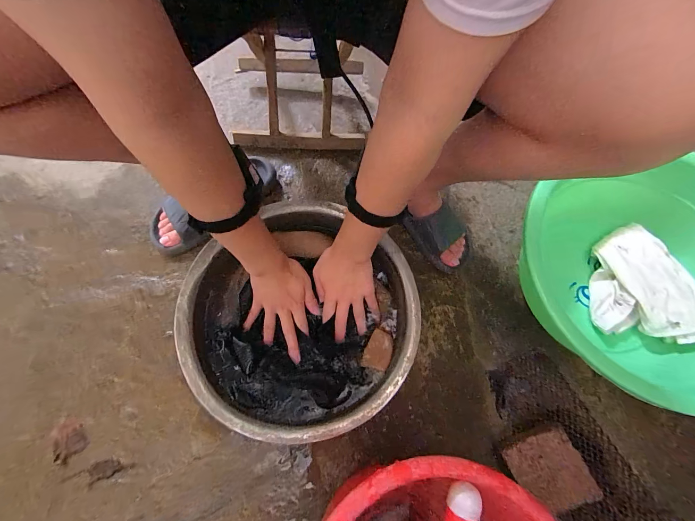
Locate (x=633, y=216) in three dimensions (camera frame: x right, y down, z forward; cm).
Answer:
(60.4, -9.3, 63.3)

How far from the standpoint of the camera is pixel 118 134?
0.235m

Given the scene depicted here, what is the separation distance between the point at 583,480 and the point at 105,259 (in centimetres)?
97.8

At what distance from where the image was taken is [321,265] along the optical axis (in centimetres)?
49.4

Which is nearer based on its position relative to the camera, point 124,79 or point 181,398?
point 124,79

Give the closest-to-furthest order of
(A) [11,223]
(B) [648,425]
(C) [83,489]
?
1. (C) [83,489]
2. (B) [648,425]
3. (A) [11,223]

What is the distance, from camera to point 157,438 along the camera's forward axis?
51.1 cm

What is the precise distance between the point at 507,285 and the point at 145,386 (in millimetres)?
742

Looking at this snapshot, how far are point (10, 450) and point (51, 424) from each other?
5.8 centimetres

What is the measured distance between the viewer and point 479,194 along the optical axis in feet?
2.286

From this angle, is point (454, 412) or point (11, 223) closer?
point (454, 412)

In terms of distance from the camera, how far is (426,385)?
58.2 centimetres

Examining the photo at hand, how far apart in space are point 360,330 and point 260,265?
0.684ft

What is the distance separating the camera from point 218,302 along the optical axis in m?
0.507

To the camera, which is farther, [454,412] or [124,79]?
[454,412]

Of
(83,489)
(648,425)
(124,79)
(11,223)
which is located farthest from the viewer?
(11,223)

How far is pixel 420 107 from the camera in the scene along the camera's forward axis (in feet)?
0.797

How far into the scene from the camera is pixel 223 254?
521mm

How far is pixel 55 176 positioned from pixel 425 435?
945 mm

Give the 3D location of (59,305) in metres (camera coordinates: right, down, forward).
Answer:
(-0.556, 0.088, 0.582)

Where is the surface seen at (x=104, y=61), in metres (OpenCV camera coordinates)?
(-0.162, -0.133, 0.201)

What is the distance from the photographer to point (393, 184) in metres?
0.306

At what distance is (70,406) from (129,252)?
0.291 m
